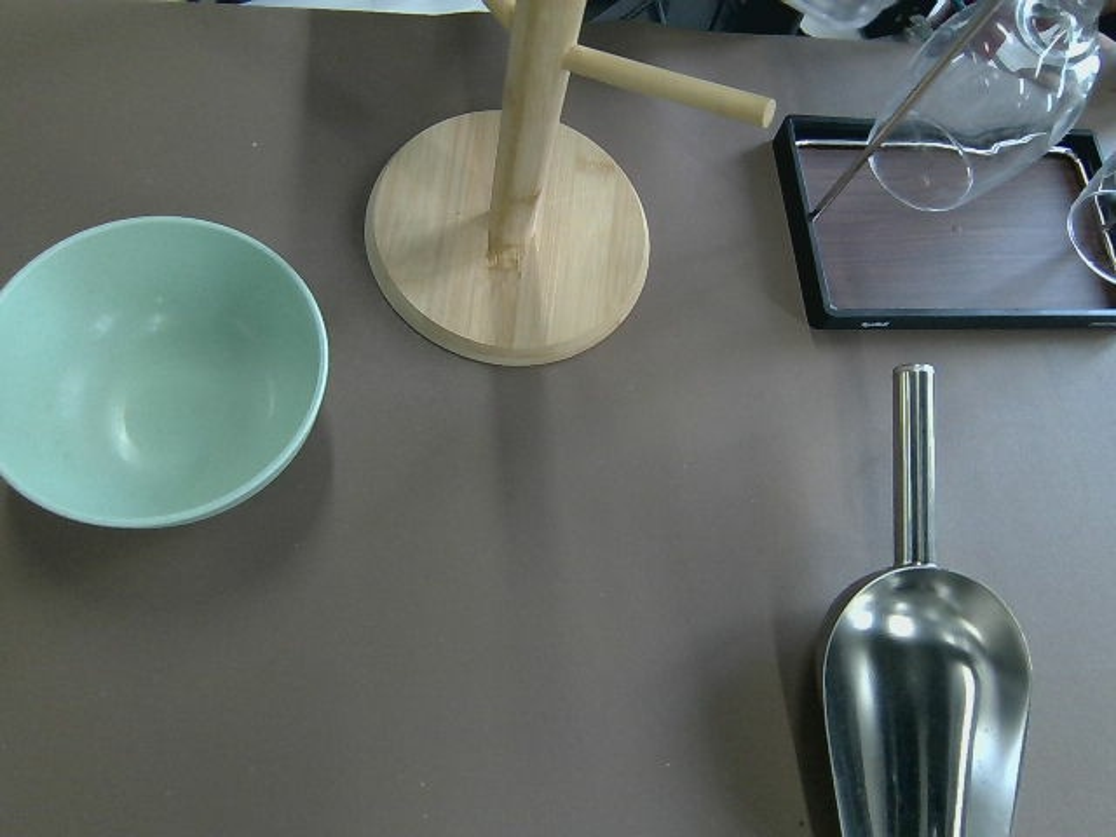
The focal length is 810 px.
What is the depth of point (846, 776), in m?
0.34
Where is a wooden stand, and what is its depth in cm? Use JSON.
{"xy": [506, 227], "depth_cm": 39.9}
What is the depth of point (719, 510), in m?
0.40
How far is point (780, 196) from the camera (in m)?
0.47
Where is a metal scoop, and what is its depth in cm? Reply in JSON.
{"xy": [925, 653], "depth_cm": 36.2}
